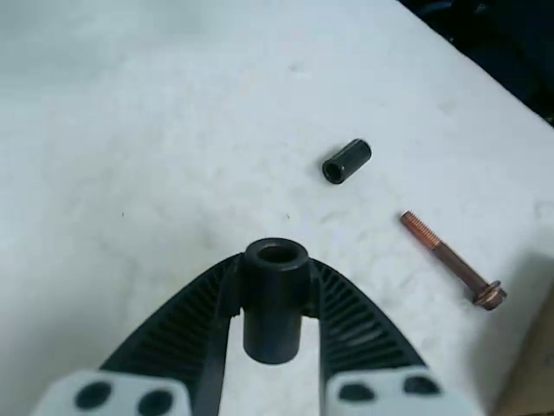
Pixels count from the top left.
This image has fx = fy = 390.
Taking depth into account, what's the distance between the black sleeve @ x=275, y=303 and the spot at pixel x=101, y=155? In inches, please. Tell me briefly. 5.7 inches
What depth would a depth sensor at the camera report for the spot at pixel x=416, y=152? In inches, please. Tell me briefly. Looks like 11.8 inches.
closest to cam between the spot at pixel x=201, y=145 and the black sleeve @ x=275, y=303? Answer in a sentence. The black sleeve @ x=275, y=303 is nearer.
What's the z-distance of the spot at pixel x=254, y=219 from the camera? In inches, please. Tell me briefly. Roughly 8.7 inches from the viewpoint.
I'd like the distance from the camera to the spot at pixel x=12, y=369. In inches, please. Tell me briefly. About 5.9 inches.
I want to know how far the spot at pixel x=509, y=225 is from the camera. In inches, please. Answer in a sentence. The spot at pixel x=509, y=225 sits about 11.4 inches away.
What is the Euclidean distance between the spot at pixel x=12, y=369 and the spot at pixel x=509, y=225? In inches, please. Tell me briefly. Roughly 12.1 inches.
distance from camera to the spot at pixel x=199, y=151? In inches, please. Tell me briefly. Approximately 9.2 inches.
